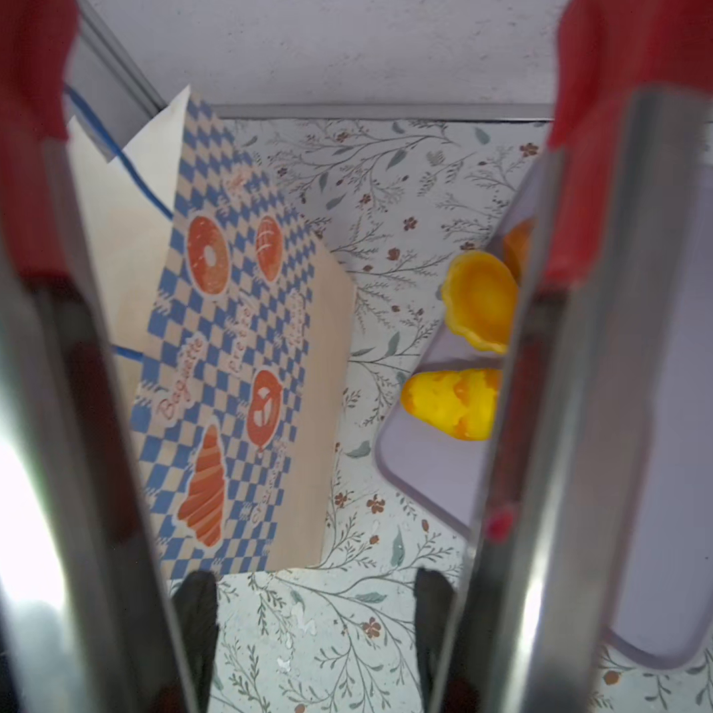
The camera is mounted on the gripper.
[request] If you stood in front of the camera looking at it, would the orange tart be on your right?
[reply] no
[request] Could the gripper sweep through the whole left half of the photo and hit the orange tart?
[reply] no
